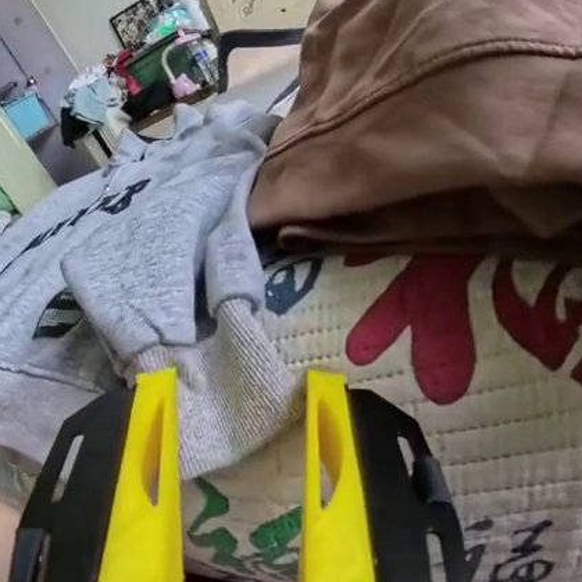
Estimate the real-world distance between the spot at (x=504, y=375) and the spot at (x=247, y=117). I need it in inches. 18.6in
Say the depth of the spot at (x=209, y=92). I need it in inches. 72.5in
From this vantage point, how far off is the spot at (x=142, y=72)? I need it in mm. 1983mm
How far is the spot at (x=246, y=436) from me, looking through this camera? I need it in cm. 16.6cm
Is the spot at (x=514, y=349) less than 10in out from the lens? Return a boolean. true
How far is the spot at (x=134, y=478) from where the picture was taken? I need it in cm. 7.2cm
